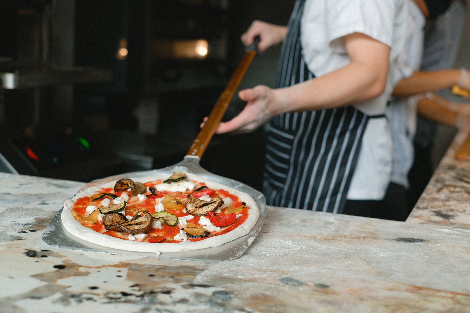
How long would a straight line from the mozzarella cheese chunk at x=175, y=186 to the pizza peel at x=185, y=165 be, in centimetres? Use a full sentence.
Taking depth into account, the mozzarella cheese chunk at x=175, y=186 and the pizza peel at x=185, y=165 are 7.6 cm apart.
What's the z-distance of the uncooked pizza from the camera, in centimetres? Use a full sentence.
In camera coordinates, the uncooked pizza has a depth of 101.9 cm.
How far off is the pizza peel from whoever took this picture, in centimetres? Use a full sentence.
Seen from the camera, the pizza peel lies at a depth of 119.9 cm.
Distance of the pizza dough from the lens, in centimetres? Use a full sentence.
The distance between the camera and the pizza dough comes out to 92.9 cm.
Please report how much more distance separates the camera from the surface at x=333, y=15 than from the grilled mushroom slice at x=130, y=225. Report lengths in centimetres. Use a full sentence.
The range offset of the surface at x=333, y=15 beyond the grilled mushroom slice at x=130, y=225 is 35.4 cm.
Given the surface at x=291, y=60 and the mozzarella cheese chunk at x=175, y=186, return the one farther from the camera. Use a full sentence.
For the surface at x=291, y=60 versus the mozzarella cheese chunk at x=175, y=186, the deeper object is the surface at x=291, y=60.
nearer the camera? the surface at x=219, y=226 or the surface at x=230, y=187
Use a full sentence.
Between the surface at x=219, y=226 and the surface at x=230, y=187, the one more in the foreground is the surface at x=219, y=226.
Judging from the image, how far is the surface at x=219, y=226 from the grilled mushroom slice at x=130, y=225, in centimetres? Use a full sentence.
Between the surface at x=219, y=226 and the grilled mushroom slice at x=130, y=225, the distance is 14.3 cm.
